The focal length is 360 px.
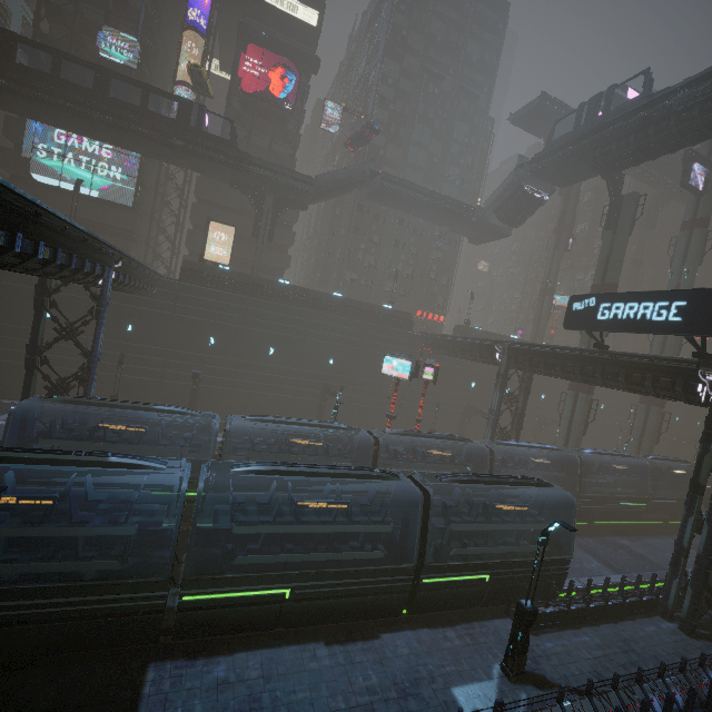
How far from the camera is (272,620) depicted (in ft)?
38.5

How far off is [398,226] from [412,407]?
24659 millimetres

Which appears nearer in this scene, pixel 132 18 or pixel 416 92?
pixel 132 18

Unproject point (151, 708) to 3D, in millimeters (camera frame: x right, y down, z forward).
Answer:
(-5130, 8847, 8945)

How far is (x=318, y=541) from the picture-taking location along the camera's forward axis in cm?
1374

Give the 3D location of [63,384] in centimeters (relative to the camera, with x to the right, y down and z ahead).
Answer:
(-1509, 147, 1839)

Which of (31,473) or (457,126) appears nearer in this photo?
(31,473)

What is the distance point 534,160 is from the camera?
3400cm

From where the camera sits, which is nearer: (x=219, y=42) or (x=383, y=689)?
(x=383, y=689)

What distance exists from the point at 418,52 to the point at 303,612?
62036mm

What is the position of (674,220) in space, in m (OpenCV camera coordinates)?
(60.04, -25.46, 67.06)

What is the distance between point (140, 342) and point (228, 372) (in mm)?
7695

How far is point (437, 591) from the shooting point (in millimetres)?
13859

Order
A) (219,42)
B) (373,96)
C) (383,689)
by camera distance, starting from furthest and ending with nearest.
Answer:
(219,42)
(373,96)
(383,689)

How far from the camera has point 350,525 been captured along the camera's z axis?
40.9 ft

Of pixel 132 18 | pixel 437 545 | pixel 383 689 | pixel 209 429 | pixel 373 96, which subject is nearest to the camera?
pixel 383 689

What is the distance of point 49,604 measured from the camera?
938cm

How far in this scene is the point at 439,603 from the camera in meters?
14.1

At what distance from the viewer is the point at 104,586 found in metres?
9.81

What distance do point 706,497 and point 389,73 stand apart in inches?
2262

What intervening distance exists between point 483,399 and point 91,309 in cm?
3987

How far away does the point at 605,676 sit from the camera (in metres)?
12.7

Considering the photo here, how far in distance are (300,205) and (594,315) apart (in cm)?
2956
